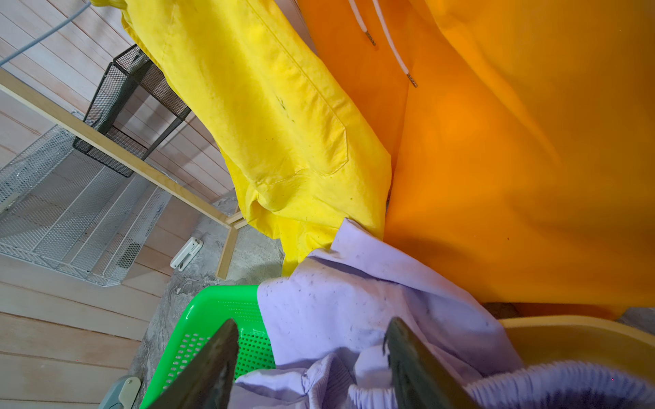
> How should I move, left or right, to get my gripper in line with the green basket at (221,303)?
Left
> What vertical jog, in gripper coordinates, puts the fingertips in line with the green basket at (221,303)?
8.8 inches down
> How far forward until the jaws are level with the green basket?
8.1 inches
